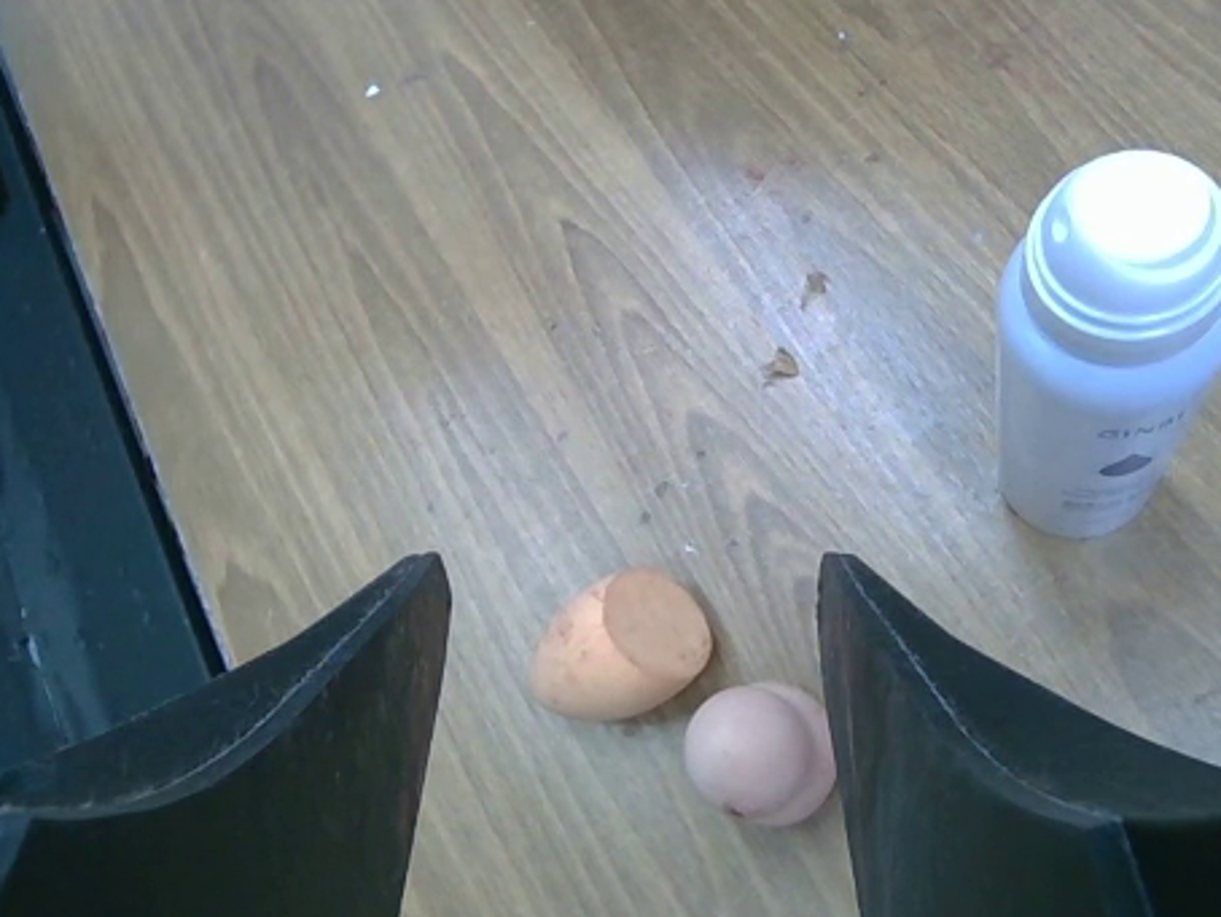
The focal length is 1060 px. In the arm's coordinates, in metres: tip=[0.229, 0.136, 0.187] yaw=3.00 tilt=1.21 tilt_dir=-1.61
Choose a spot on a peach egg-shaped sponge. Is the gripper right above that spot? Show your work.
Peach egg-shaped sponge: pixel (630, 638)
Where the gripper would land: (814, 691)
Offset right in the picture ~ -0.045 m
Offset up in the picture ~ 0.014 m
Picture right, in the arm's axes = (cos(yaw), sin(yaw)) = (cos(3.00), sin(3.00)) = (-0.990, 0.141)
Picture up, in the arm's axes = (-sin(yaw), cos(yaw)) = (-0.141, -0.990)
Move = offset right * picture right + offset up * picture up = -0.045 * (-0.990, 0.141) + 0.014 * (-0.141, -0.990) = (0.043, -0.020) m
New position = tip + move = (0.229, 0.136) + (0.043, -0.020) = (0.272, 0.116) m
Length of the move = sqrt(0.043**2 + (-0.020)**2) = 0.047 m
Lined up (within 0.02 m)? 0.047 >= 0.02, so no
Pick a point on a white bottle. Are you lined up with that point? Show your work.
White bottle: pixel (1122, 289)
Where the gripper would land: (814, 691)
Offset right in the picture ~ 0.075 m
Offset up in the picture ~ 0.047 m
Picture right, in the arm's axes = (cos(yaw), sin(yaw)) = (cos(3.00), sin(3.00)) = (-0.990, 0.141)
Picture up, in the arm's axes = (-sin(yaw), cos(yaw)) = (-0.141, -0.990)
Move = offset right * picture right + offset up * picture up = 0.075 * (-0.990, 0.141) + 0.047 * (-0.141, -0.990) = (-0.081, -0.036) m
New position = tip + move = (0.229, 0.136) + (-0.081, -0.036) = (0.148, 0.100) m
Length of the move = sqrt((-0.081)**2 + (-0.036)**2) = 0.089 m
Lined up (within 0.02 m)? 0.089 >= 0.02, so no
